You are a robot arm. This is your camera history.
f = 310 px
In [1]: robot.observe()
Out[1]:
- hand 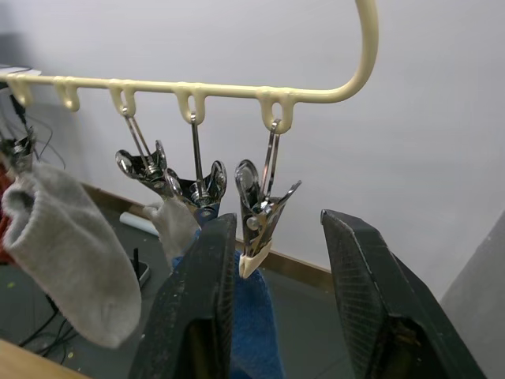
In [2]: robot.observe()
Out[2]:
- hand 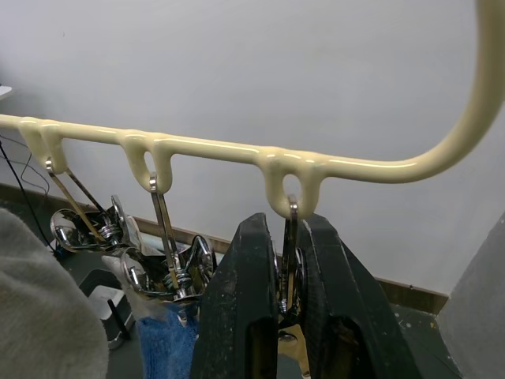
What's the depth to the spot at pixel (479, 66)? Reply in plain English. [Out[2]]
The depth of the spot at pixel (479, 66) is 6.6 cm.
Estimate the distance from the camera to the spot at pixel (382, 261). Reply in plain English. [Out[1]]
The photo places the spot at pixel (382, 261) at a depth of 7.0 cm.
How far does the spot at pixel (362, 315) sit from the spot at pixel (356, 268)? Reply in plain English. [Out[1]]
The Euclidean distance from the spot at pixel (356, 268) to the spot at pixel (362, 315) measures 1.1 cm.
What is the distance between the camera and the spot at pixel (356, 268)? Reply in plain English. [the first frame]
The distance from the camera to the spot at pixel (356, 268) is 7.4 cm.
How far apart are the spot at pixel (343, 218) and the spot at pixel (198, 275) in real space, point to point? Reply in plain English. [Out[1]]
Between the spot at pixel (343, 218) and the spot at pixel (198, 275), the distance is 4.7 cm.
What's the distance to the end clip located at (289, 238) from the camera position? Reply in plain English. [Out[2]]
The camera sees the end clip located at (289, 238) at a depth of 9.2 cm.
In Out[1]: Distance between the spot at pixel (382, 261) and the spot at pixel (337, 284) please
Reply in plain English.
The Euclidean distance from the spot at pixel (382, 261) to the spot at pixel (337, 284) measures 2.2 cm.
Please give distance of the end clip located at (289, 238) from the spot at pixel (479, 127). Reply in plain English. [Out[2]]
A straight line from the end clip located at (289, 238) to the spot at pixel (479, 127) would be 5.6 cm long.
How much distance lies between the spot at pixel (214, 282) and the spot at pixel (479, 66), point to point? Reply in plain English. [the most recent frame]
Between the spot at pixel (214, 282) and the spot at pixel (479, 66), the distance is 7.5 cm.
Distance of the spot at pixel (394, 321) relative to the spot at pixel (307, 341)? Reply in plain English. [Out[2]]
distance from the spot at pixel (307, 341) to the spot at pixel (394, 321) is roughly 2.3 cm
